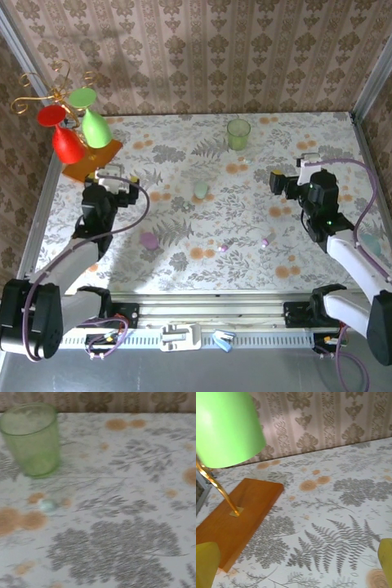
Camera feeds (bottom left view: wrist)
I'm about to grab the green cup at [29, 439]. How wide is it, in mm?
~73 mm
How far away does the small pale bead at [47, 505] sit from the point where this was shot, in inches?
~13.5 in
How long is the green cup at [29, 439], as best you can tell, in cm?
~10.7 cm
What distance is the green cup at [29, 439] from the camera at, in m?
~0.325 m
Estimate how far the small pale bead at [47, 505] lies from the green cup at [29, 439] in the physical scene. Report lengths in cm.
~9.1 cm
